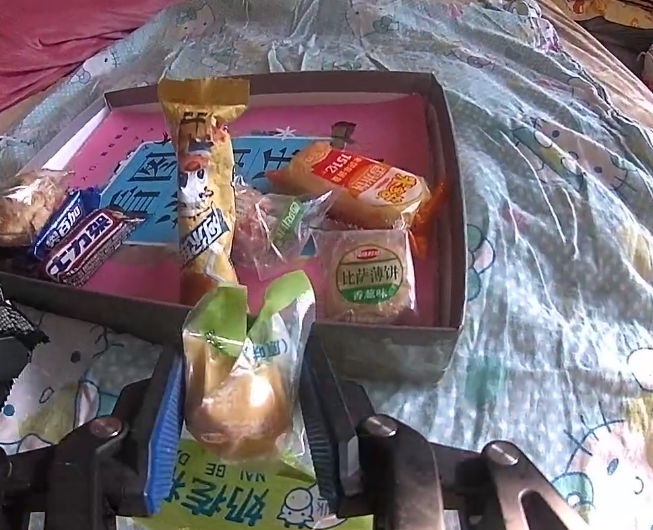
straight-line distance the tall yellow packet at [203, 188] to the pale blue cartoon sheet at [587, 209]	8.4 inches
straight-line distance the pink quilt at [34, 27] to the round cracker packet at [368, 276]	29.2 inches
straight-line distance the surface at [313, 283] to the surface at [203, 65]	15.1 inches
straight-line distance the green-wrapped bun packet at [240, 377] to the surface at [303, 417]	0.8 inches
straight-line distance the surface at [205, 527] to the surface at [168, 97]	6.2 inches
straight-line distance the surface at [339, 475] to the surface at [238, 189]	5.7 inches
